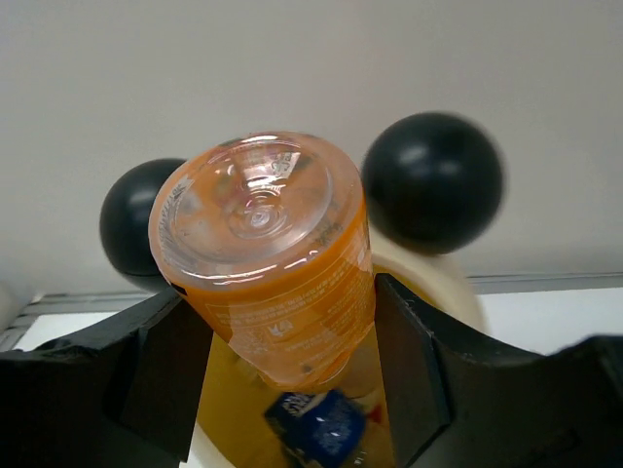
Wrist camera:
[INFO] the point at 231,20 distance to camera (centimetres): 41.6
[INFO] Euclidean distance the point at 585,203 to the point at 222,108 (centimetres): 49.4
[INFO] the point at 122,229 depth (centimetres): 18.5
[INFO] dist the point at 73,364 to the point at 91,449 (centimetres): 2.2
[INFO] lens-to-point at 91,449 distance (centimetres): 6.9
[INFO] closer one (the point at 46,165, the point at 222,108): point at 222,108
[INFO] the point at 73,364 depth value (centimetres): 5.9
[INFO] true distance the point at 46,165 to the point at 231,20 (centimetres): 37.0
